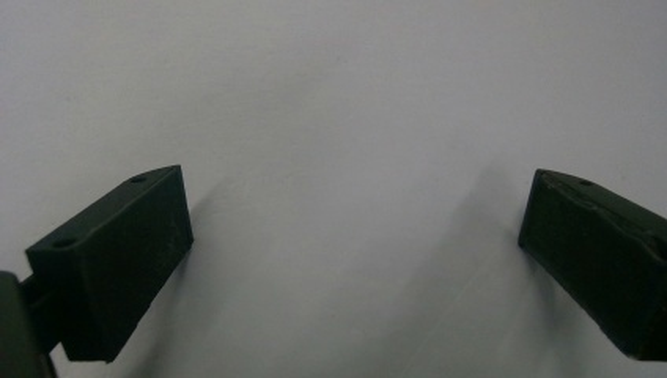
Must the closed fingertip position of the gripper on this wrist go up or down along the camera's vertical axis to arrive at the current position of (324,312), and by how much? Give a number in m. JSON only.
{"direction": "down", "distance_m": 0.026}

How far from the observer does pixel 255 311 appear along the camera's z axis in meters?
0.088

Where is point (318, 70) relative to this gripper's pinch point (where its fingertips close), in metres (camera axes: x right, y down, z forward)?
(-0.015, -0.049, 0.009)

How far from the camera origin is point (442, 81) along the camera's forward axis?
4.74 inches

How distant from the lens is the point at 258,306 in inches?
3.50

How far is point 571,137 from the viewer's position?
11.3 cm

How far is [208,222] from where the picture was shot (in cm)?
9.8

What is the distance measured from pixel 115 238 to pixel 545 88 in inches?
5.39

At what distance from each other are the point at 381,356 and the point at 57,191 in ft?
0.340

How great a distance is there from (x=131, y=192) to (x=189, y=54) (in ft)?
0.242

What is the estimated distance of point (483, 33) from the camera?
12.8 cm

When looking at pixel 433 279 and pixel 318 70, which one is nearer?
pixel 433 279

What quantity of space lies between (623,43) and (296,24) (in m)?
0.125

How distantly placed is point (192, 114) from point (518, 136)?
0.108 meters

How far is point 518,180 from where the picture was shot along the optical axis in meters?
0.106

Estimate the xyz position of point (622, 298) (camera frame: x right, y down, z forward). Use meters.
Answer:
(0.052, 0.020, 0.061)

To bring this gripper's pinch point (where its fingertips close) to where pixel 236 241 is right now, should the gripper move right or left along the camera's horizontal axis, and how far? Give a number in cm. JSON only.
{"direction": "left", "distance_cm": 3.7}

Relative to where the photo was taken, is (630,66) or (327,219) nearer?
(327,219)

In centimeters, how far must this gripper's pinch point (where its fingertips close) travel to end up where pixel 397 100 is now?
3.9

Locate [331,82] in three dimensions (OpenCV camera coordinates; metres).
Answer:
(0.000, -0.037, 0.119)

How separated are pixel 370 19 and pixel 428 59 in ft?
0.091

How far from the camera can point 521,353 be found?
0.086 m

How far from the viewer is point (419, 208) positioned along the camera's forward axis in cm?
10.2

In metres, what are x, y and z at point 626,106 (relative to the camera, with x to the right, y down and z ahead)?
(0.103, -0.029, 0.118)

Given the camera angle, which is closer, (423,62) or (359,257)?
(359,257)
